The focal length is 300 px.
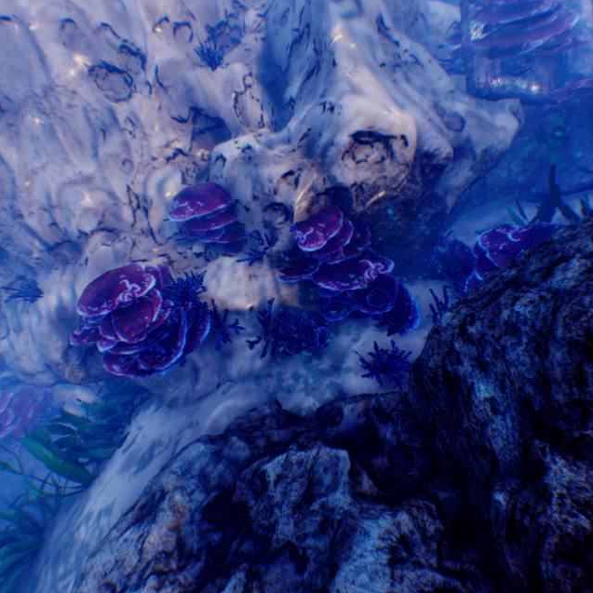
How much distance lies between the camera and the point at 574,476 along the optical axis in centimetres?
131

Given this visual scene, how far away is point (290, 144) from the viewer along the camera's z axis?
4.60 meters

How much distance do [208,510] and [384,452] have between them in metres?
1.53

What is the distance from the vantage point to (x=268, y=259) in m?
4.40

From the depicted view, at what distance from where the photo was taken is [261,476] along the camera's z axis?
2.33m

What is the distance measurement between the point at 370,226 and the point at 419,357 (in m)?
2.67

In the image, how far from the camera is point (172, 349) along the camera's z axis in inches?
138

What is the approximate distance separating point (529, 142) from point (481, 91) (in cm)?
146

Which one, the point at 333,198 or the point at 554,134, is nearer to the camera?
the point at 333,198

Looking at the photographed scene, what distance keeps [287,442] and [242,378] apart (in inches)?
55.6

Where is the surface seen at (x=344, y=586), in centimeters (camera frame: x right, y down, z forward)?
(28, 171, 176)

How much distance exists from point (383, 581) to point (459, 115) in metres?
6.11

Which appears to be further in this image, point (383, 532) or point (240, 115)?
point (240, 115)

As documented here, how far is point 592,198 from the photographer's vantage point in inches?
217

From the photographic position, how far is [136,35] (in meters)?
4.84

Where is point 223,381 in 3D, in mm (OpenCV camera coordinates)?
(-981, 1143, 4023)

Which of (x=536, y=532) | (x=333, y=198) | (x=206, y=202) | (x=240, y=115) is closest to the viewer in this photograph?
(x=536, y=532)

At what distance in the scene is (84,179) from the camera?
4.86m

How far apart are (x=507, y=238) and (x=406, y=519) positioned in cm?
350

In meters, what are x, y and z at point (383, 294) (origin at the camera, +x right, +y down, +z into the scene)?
(1.18, -0.03, 4.06)

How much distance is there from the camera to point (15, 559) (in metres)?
3.87

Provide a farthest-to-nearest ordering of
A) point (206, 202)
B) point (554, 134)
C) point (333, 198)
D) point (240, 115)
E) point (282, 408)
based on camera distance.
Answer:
1. point (554, 134)
2. point (240, 115)
3. point (206, 202)
4. point (333, 198)
5. point (282, 408)

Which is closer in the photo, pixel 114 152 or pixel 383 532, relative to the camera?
pixel 383 532
